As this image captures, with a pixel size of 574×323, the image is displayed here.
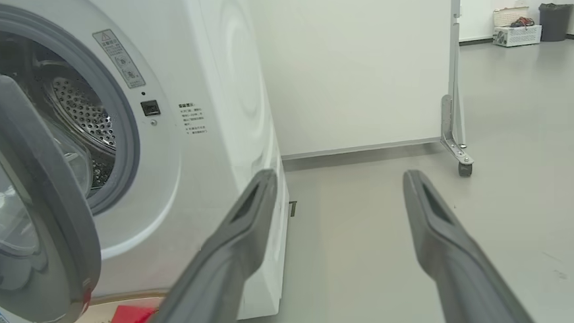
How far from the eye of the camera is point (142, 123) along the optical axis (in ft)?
1.716

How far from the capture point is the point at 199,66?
467 millimetres

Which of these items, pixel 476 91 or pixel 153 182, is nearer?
pixel 153 182

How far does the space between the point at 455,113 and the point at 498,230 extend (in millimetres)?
493

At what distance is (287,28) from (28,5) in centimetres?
72.3

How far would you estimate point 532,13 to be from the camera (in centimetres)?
300.5

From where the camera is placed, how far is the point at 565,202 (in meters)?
0.795

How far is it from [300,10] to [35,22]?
737 mm

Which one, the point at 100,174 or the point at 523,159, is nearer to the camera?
the point at 100,174

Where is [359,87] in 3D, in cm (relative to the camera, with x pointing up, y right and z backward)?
(25.6, 25.0, -111.1)

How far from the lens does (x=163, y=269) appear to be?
61.6cm

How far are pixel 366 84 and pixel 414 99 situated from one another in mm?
178

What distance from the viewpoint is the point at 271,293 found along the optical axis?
2.141ft

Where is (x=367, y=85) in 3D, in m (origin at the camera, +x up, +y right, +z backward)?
(0.262, 0.276, -1.104)

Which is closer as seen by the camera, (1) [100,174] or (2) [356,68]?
(1) [100,174]

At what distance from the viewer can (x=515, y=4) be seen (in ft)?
9.886

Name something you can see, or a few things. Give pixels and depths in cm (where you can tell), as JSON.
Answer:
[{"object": "door", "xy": [38, 190], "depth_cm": 31.8}, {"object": "steel drum", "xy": [78, 111]}]

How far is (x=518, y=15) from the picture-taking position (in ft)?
9.931
